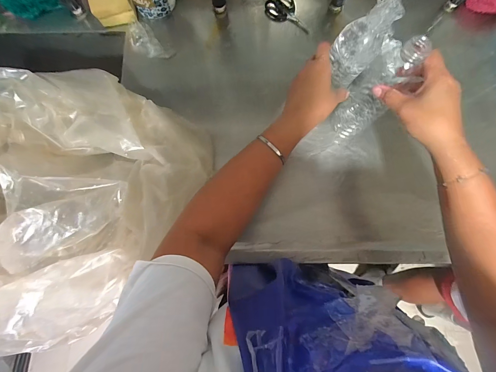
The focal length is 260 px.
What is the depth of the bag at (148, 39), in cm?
53.2
